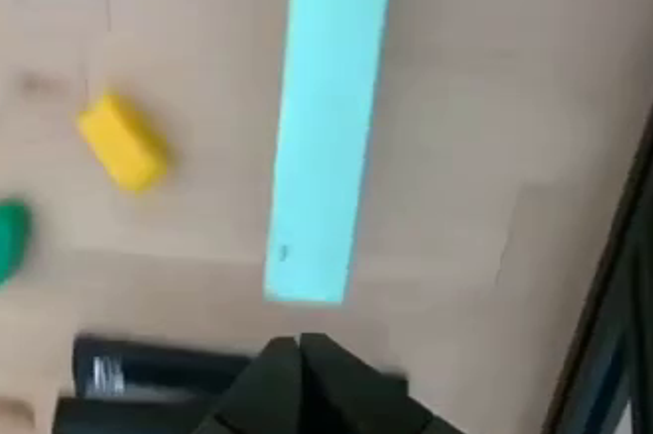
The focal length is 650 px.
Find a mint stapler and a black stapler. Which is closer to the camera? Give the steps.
Mint stapler: at (326, 113), depth ≈ 19.5 cm
Black stapler: at (143, 409), depth ≈ 27.4 cm
Compare the depths: 19.5 < 27.4
Closer: mint stapler
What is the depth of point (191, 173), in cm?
26.1
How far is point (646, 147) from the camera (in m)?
0.221
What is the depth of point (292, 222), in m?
0.207
